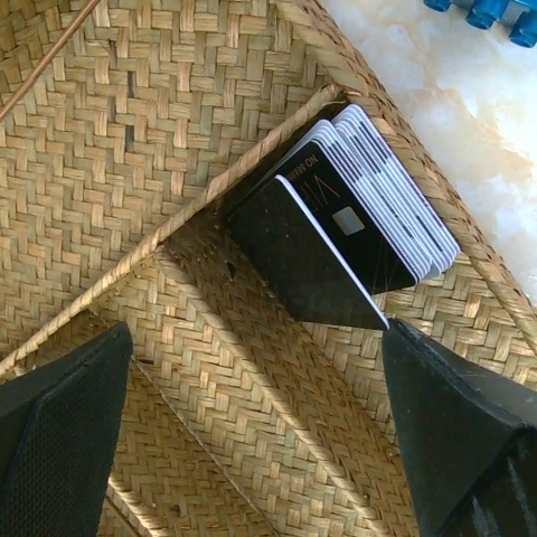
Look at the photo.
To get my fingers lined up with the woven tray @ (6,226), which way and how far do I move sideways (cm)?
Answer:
13.3 cm to the left
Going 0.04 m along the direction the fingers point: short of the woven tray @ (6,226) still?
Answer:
yes
